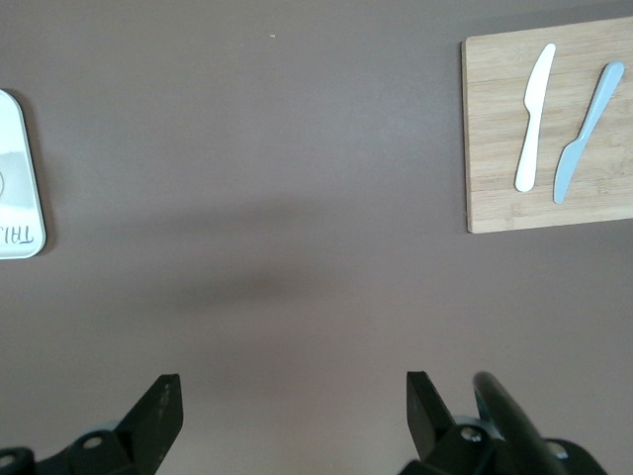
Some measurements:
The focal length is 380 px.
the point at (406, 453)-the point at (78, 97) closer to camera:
the point at (78, 97)
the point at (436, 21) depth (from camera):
45.7 centimetres
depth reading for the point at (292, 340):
54.1 centimetres
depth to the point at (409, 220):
50.5 centimetres
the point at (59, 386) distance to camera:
56.4 centimetres
